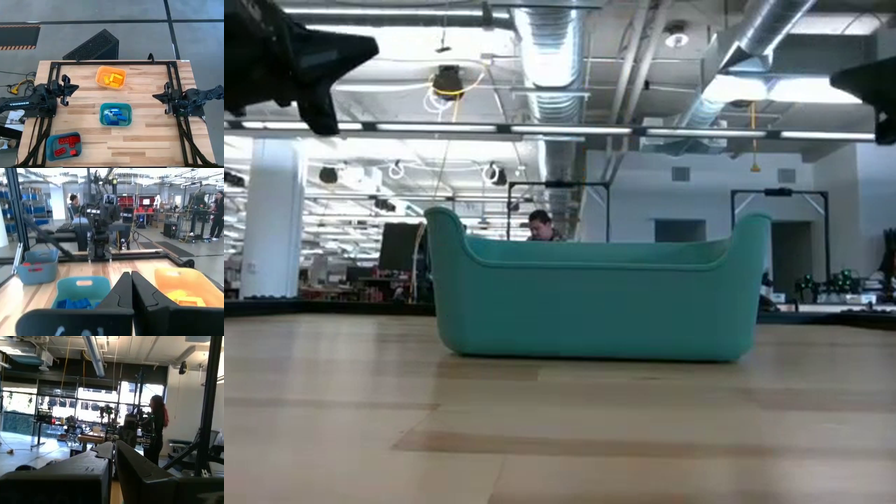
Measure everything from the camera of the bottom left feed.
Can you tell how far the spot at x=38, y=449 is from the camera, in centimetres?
Estimated at 377.5 centimetres.
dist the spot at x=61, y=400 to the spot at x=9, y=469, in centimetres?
256.9 centimetres
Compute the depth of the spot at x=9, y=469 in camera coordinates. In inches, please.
About 97.7 inches.
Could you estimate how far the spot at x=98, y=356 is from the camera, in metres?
3.210 metres from the camera.
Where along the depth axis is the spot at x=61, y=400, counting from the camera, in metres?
Estimated at 4.570 metres.
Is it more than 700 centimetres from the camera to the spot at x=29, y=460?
no
